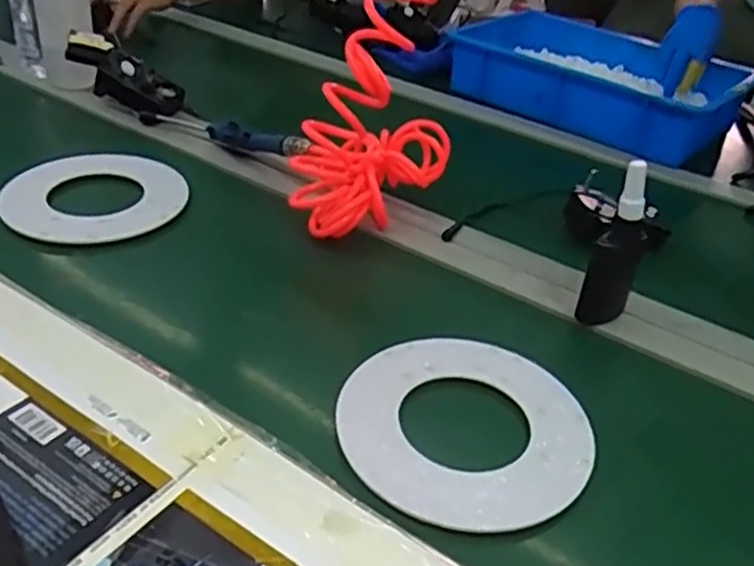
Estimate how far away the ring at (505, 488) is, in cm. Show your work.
Opposite edges: (338, 435), (594, 435)
Physical span ≈ 20.0 cm
Span in the image = 594 − 338 = 256 px
Focal length ≈ 720 px
Depth = focal length × physical span ÷ span in the image = 720 × 20.0 ÷ 256 = 56.2 cm
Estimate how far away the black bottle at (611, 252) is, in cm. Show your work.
Opposite edges: (644, 161), (589, 326)
Physical span ≈ 15.7 cm
Span in the image = √((644 − 589)² + (326 − 161)²) = 174 px
Depth = focal length × physical span ÷ span in the image = 720 × 15.7 ÷ 174 = 65.0 cm
